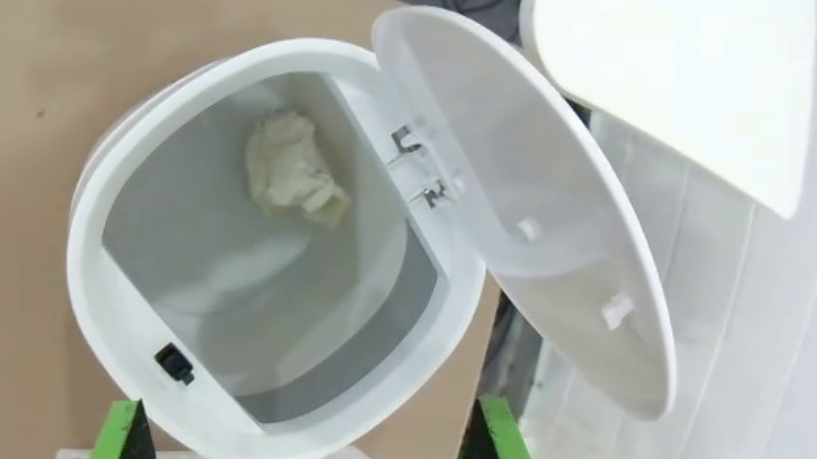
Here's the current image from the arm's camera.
which one closer to camera, the open white bin seen at column 104, row 255 or the crumpled paper seen at column 296, row 167?
the open white bin
teleop here, will the crumpled paper seen at column 296, row 167 fit between the pads at 0.08 m open?
yep
Give the true size of the crumpled paper seen at column 296, row 167 along its longest axis.
0.058 m
Could you work out the distance between the open white bin seen at column 104, row 255 and the crumpled paper seen at column 296, row 167?
0.132 m
